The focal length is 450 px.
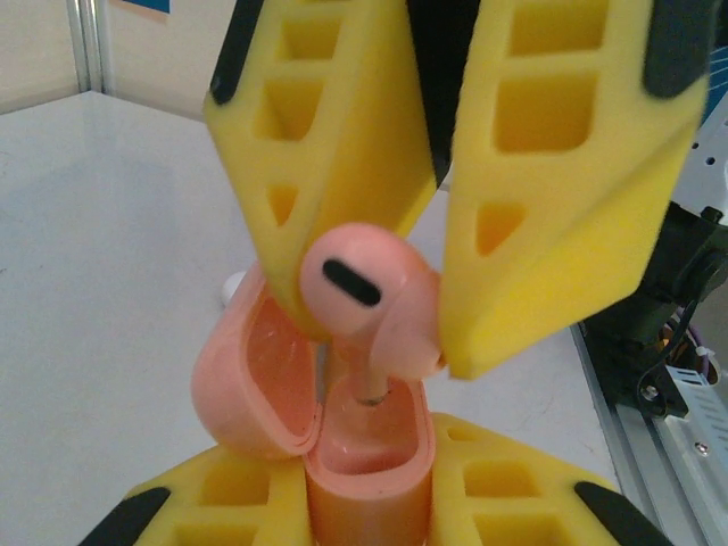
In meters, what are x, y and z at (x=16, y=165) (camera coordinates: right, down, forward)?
(-0.365, -0.112, 0.464)

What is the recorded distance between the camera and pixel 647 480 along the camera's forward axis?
0.313 metres

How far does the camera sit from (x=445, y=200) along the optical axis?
632 mm

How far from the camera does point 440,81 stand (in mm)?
100

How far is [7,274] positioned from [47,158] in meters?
0.213

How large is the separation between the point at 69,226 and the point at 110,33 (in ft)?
1.492

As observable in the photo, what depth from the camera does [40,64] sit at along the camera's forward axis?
62.4 centimetres

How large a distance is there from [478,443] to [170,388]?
264mm

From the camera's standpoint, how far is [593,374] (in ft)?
1.298

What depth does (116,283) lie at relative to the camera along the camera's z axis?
0.356 m

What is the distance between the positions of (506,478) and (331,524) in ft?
0.091

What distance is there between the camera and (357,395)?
2.97 inches

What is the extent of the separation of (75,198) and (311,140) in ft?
1.551

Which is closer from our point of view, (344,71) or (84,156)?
(344,71)

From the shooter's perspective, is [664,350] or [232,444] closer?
[232,444]

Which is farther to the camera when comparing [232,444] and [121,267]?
[121,267]

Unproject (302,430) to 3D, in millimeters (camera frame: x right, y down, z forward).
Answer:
(-10, 25, 69)

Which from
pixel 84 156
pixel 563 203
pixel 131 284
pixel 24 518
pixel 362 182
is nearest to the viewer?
pixel 563 203

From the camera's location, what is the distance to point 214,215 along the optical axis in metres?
0.471

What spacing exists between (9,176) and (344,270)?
1.758 ft

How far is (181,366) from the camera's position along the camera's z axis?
0.304 meters

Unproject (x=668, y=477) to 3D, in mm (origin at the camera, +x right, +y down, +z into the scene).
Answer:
(220, 149, 321)

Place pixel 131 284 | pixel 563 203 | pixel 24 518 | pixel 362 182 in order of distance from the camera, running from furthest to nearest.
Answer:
pixel 131 284 → pixel 24 518 → pixel 362 182 → pixel 563 203
